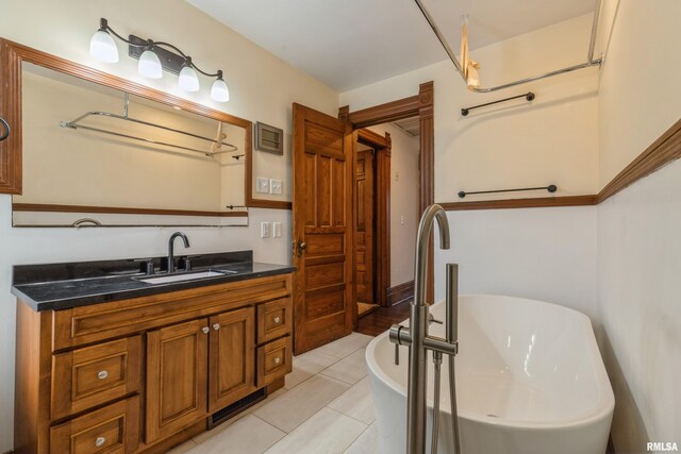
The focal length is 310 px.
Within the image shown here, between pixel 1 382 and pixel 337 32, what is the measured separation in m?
2.74

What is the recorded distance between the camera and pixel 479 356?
2070 millimetres

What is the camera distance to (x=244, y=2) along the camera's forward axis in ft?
6.67

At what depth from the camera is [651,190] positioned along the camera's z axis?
0.87 meters

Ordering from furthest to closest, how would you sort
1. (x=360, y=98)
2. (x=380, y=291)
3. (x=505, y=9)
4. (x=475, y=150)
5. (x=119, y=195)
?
(x=380, y=291) → (x=360, y=98) → (x=475, y=150) → (x=505, y=9) → (x=119, y=195)

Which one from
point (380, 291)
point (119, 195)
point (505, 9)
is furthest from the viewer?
point (380, 291)

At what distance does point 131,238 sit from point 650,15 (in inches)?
92.2

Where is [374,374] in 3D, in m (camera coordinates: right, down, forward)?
(0.11, 0.49, 1.05)

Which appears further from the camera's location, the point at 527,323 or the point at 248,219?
the point at 248,219

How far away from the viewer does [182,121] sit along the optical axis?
205 centimetres

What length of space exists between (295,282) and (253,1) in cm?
204

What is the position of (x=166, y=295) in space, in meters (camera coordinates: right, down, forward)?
(-0.80, 0.31, 1.45)

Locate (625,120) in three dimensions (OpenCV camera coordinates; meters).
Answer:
(1.13, -0.42, 1.24)

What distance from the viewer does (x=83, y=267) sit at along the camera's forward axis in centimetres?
157

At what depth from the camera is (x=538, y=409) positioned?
5.38 feet

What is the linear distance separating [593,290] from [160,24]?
10.6ft

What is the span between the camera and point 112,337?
4.21 ft

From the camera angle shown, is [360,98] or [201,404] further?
[360,98]

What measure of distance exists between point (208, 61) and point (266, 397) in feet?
7.45

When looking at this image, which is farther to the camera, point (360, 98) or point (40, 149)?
point (360, 98)

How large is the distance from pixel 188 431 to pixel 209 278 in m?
0.78

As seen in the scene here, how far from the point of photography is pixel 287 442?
1568 mm

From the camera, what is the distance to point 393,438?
0.98 m
